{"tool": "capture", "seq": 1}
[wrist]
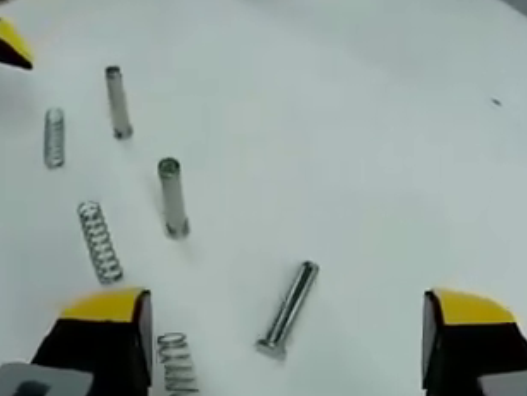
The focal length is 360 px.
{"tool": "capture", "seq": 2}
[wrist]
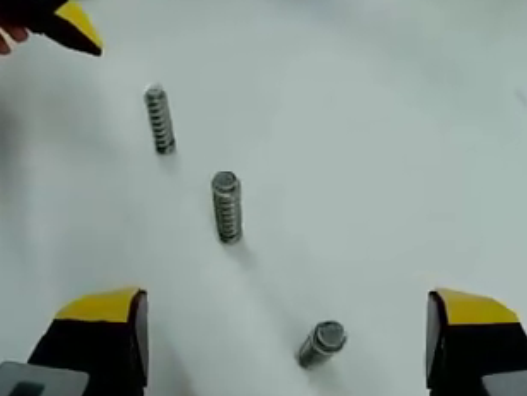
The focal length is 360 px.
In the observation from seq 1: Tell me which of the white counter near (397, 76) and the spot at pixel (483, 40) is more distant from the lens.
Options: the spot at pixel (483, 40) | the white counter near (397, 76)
the spot at pixel (483, 40)
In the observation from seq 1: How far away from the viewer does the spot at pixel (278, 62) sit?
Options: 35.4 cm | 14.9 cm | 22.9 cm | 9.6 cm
35.4 cm
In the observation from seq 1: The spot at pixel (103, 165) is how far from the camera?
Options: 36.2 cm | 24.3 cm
24.3 cm
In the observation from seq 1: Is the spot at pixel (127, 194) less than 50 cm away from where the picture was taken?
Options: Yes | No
Yes
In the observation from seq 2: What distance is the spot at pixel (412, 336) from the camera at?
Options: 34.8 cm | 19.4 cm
19.4 cm
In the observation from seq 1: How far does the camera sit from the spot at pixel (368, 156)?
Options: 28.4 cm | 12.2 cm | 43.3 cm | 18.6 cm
28.4 cm
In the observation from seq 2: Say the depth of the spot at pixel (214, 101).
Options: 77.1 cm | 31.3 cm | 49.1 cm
31.3 cm
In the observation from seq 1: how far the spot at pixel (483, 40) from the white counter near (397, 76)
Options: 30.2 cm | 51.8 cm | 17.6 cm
30.2 cm
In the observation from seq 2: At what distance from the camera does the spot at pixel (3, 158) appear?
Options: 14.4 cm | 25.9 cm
25.9 cm
